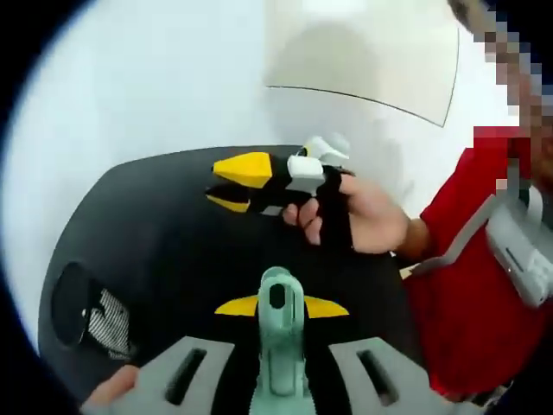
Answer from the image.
[request] Find the depth of the surface at [134, 225]. Give it in cm. Roughly is fine.
[reply] roughly 23 cm
[request] Now find how far the surface at [377, 303] is from the surface at [260, 135]. Give it in cm. Roughly is fine.
[reply] roughly 42 cm
[request] Between the surface at [271, 200] and the surface at [337, 266], how far is it, in cm? Roughly is fine.
[reply] roughly 11 cm
[request] how far apart the surface at [319, 107] and the surface at [134, 225]
Give it in cm. Roughly is fine.
[reply] roughly 46 cm
[request] Which is closer: the surface at [319, 107], the surface at [374, 277]?
[reply] the surface at [374, 277]
[request] What's the distance to the surface at [337, 266] from the camera position, in cm? Roughly is fine.
[reply] roughly 21 cm
[request] Which sits closer to the camera, the surface at [271, 200] or the surface at [260, 135], in this frame?
[reply] the surface at [271, 200]
[request] What depth does the camera see the surface at [377, 303] at, in cm? Roughly is fine.
[reply] roughly 17 cm
